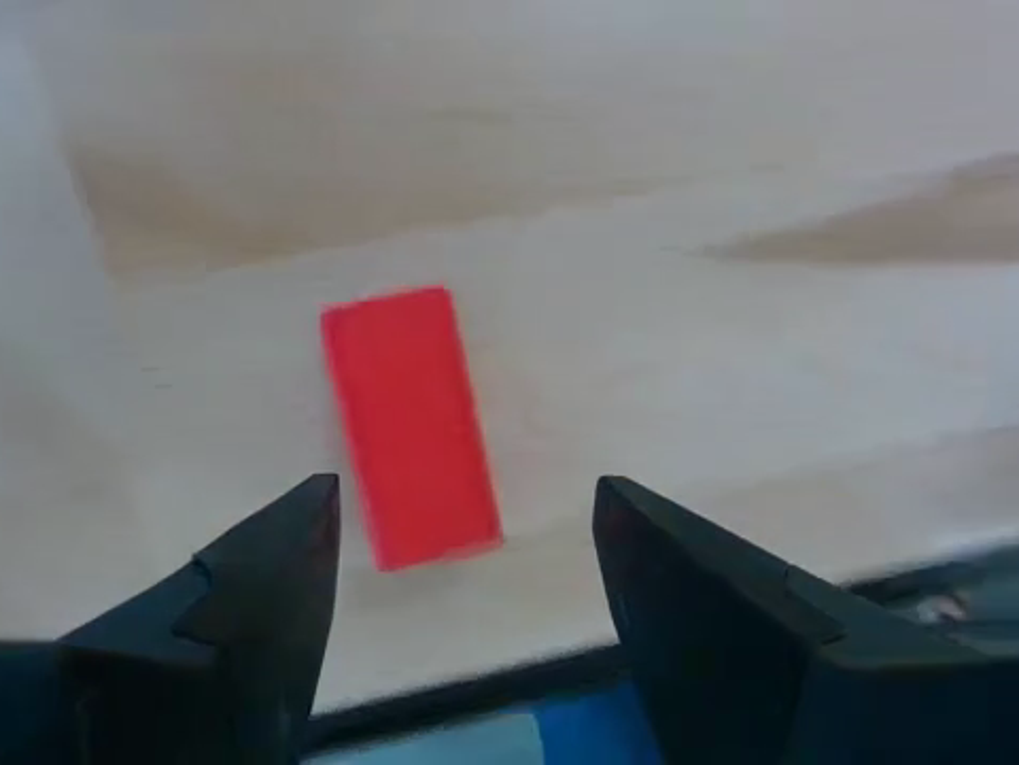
In this picture, how far from the camera is the red block? Answer: About 14.7 centimeters.
How wide is the red block, so I know how far to open the claw? Answer: About 2.9 centimeters.
What's your best estimate of how long the red block is? Answer: About 6.0 centimeters.
